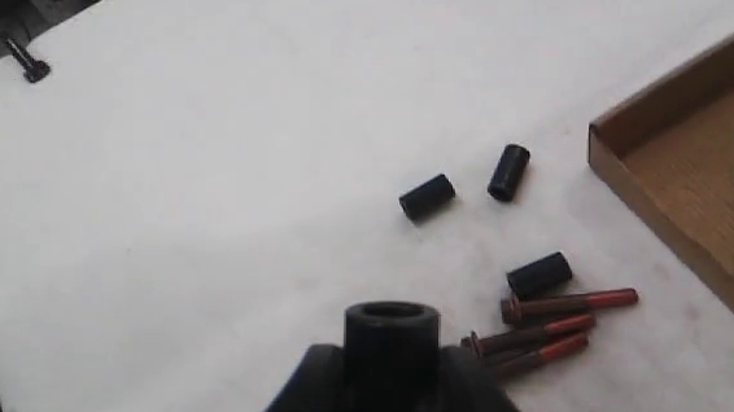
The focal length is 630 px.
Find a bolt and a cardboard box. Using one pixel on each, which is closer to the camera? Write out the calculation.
Bolt: pixel (518, 311), depth ~ 34.8 cm
Cardboard box: pixel (685, 152), depth ~ 39.2 cm
Depths: 34.8 < 39.2
Closer to the camera: bolt
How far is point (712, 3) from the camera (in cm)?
45.2
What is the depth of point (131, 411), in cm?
38.4
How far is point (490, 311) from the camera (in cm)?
36.7
